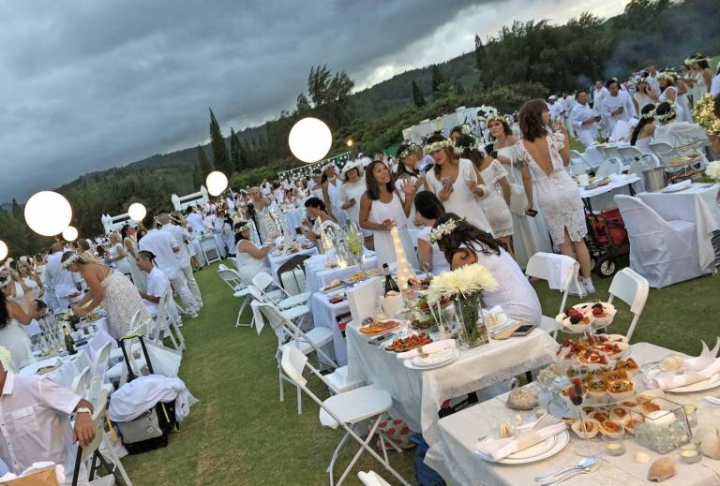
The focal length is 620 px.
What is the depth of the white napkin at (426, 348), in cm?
322.3
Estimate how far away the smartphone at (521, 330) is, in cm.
321.3
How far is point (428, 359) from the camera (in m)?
3.070
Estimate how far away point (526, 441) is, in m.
2.086
